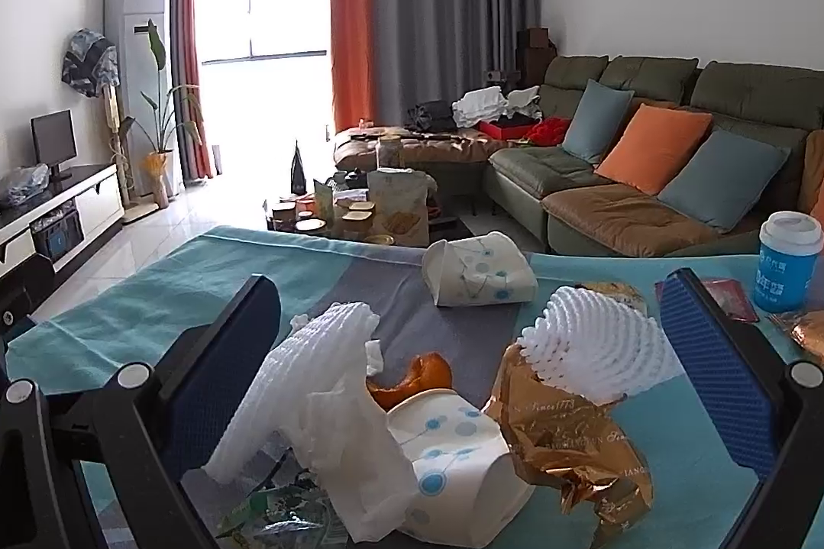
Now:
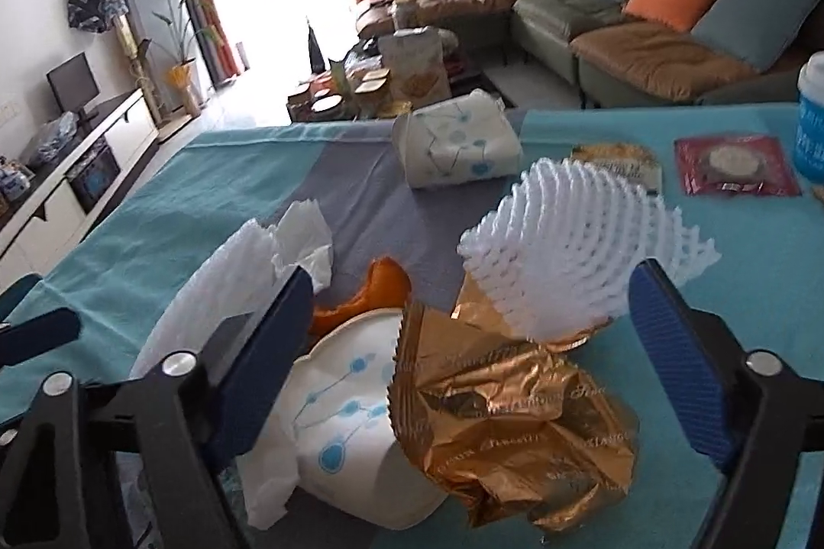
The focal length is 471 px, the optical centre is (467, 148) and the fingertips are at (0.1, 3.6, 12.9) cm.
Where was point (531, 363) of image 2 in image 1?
[583, 414]
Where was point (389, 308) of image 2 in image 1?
[445, 388]
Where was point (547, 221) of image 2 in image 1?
[582, 325]
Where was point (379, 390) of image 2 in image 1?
[455, 440]
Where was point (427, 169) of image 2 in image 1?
[458, 291]
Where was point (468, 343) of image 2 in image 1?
[543, 397]
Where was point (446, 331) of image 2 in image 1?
[527, 389]
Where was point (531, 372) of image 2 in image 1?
[583, 420]
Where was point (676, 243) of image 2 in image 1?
[665, 351]
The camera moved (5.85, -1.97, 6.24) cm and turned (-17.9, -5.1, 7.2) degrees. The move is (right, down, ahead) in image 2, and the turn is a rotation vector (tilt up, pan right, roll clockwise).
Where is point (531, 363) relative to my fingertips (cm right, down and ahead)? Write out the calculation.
Match in image 1: (583, 414)
Lens distortion: too large to triangulate
Depth ≈ 14.2 cm
Right of the camera ≈ 2.1 cm
Down from the camera ≈ 7.1 cm
Offset = (right, down, depth) - fingertips = (2.1, 7.1, 14.2) - (0.1, 3.6, 12.9) = (2.0, 3.5, 1.3) cm
Would closing now pinch that exact spot? no
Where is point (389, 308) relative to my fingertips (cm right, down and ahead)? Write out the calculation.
Match in image 1: (445, 388)
Lens distortion: noticeable, but triangulation still works here
Without the rotation = (445, 388) rotated by (17.9, 5.1, -7.2) degrees = (506, 222)
Disparity in x = 506 - 389 = 117 px
Pixels from centre = 506 - 467 = 39 px
Depth = (focal length * move right - pixels from centre * move ahead) / disparity = (471 * 5.85 - 39 * 6.24) / 117 = (2755.35 - 243.36) / 117 = 2511.99 / 117 = 21.5 cm
Right of the camera ≈ -3.8 cm
Down from the camera ≈ 7.7 cm
Offset = (right, down, depth) - fingertips = (-3.8, 7.7, 21.5) - (0.1, 3.6, 12.9) = (-3.9, 4.1, 8.6) cm
Would closing now pinch that exact spot? no
